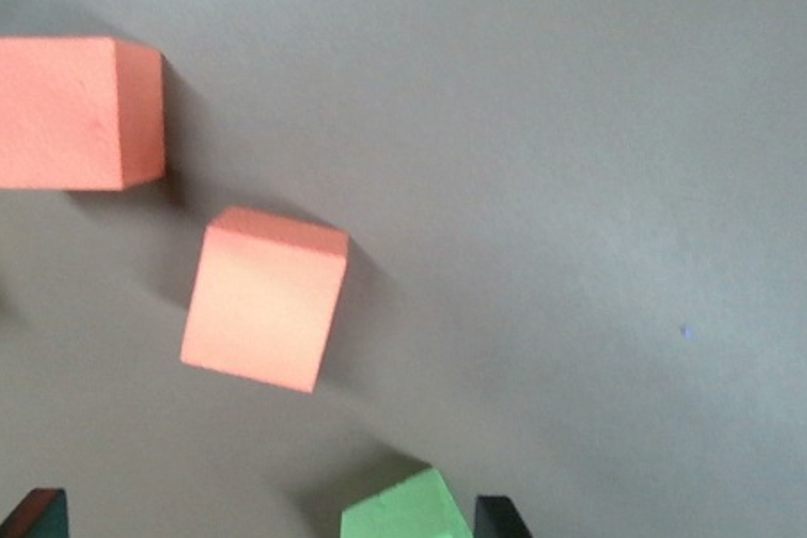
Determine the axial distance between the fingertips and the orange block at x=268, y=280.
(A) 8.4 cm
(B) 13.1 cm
B
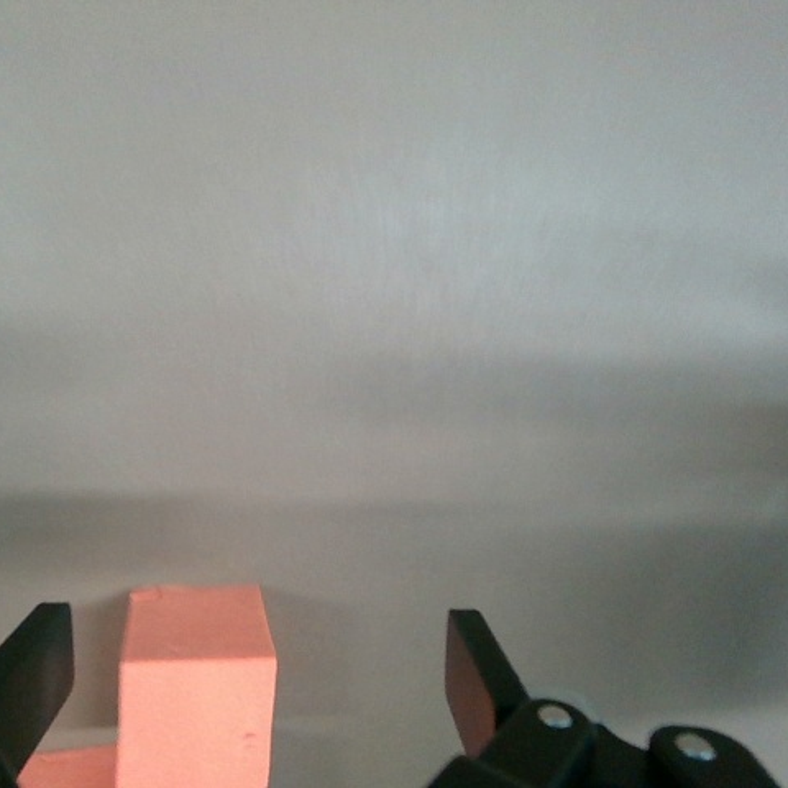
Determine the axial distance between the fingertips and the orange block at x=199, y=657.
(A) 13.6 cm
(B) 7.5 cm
B
